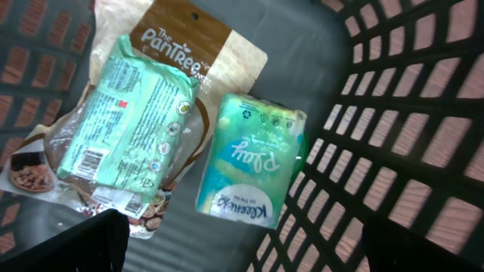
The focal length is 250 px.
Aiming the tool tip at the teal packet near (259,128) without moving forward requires 1.0cm right and 1.5cm up.
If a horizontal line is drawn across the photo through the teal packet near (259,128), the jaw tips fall below it.
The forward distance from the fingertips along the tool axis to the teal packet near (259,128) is 5.7cm.
